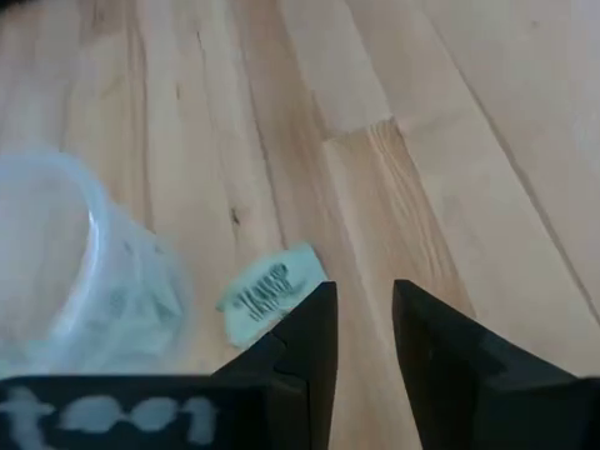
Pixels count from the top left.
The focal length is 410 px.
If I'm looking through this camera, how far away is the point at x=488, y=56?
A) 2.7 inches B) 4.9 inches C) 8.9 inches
C)
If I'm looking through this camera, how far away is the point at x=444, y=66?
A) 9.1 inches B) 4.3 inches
A)
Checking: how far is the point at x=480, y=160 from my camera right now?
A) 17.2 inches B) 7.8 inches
B)
